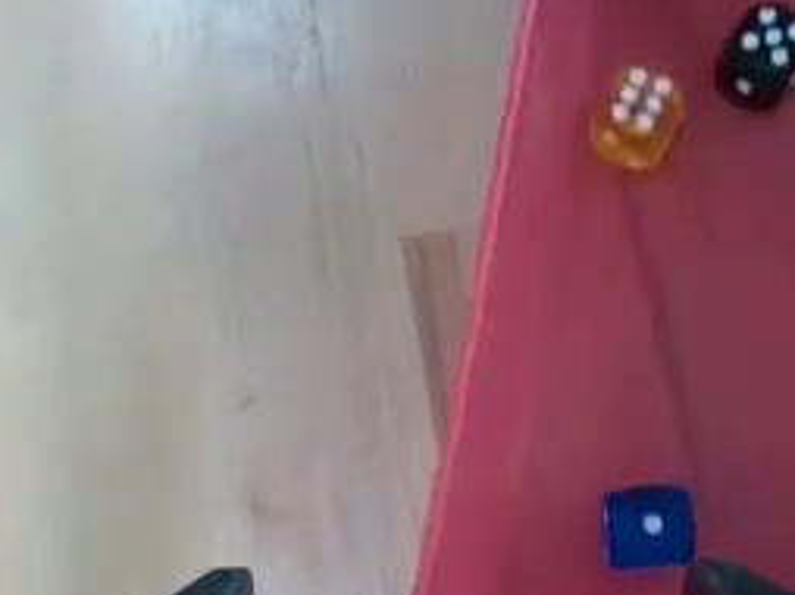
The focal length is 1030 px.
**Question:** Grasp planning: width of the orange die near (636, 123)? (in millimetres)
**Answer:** Around 15 millimetres across.

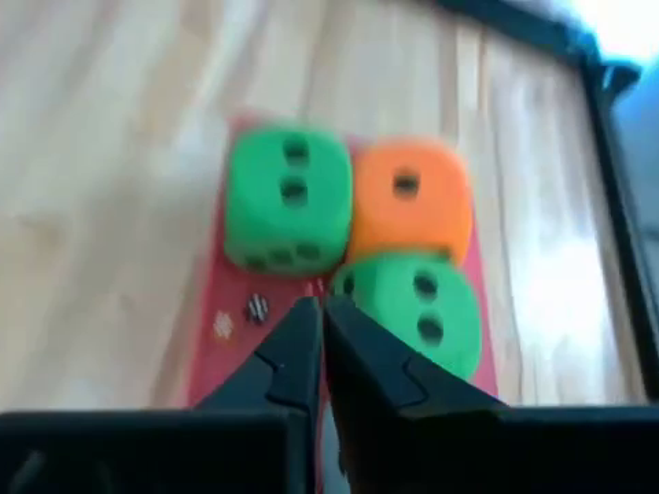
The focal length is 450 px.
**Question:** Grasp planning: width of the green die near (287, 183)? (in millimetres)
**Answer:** Around 74 millimetres across.

